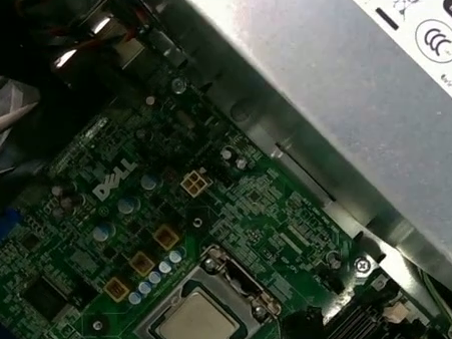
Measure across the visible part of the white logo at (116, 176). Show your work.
Actual size: about 2.4 cm
Edge pixels: (97, 196), (129, 163)
Apparent size = sqrt((129 - 97)^2 + (196 - 163)^2) = 46 px
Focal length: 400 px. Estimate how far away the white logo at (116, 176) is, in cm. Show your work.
Distance from the camera = focal length * actual size / apparent size = 400 * 2.4 / 46 = 20.9 cm
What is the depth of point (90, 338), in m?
0.207
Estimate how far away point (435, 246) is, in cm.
6.6
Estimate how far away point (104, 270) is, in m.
0.206
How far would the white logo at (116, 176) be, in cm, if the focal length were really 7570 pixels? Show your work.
Distance from the camera = focal length * actual size / apparent size = 7570 * 2.4 / 46 = 395.0 cm
